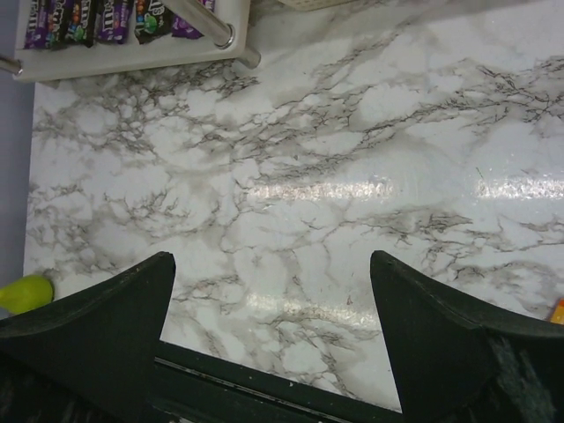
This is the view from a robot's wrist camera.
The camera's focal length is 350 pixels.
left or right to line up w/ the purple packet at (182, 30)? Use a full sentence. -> To grasp the purple packet at (182, 30), the jaws have to slide left.
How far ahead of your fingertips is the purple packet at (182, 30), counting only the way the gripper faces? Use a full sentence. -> Counting only the direction the gripper points, the purple packet at (182, 30) is ahead of the jaw tips by 36.3 centimetres.
